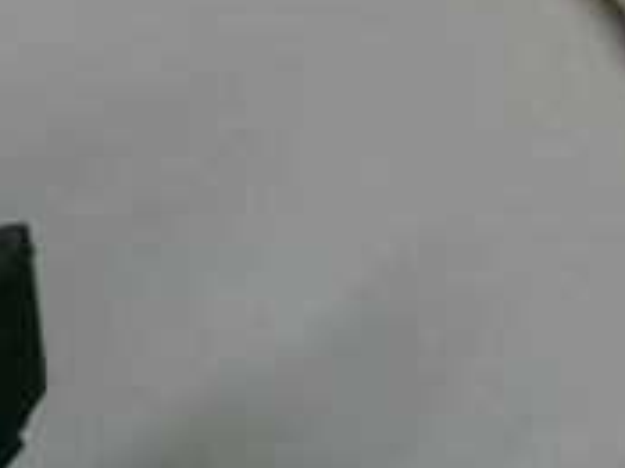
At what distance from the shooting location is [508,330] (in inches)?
6.30

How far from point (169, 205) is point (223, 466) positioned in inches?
2.27

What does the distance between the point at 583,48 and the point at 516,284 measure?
0.276 feet

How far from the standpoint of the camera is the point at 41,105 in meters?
0.178

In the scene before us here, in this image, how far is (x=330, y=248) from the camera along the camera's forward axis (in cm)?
16.5

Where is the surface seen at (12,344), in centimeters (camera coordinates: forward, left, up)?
(8.4, 3.3, -1.2)

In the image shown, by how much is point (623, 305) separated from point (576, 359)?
0.061 ft

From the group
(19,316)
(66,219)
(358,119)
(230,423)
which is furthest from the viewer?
(358,119)

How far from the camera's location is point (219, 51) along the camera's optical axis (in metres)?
0.195

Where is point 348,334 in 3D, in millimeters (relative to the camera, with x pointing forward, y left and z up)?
(154, -7, -20)

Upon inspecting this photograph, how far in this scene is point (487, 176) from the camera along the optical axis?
18.3 cm

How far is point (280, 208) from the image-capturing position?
170mm

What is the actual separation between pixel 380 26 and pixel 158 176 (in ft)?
0.257

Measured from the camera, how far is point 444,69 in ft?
0.664

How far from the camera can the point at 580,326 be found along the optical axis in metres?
0.163

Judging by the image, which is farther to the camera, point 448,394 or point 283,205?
point 283,205

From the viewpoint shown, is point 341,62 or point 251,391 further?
point 341,62

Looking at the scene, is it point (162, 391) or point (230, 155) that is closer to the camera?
point (162, 391)

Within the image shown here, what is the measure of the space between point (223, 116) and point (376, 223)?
4.5cm

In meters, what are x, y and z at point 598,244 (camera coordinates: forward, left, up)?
(0.176, -0.064, -0.002)

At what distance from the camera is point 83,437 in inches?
5.33

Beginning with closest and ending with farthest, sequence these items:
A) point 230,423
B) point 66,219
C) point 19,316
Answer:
1. point 19,316
2. point 230,423
3. point 66,219

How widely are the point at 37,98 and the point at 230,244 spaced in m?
0.060
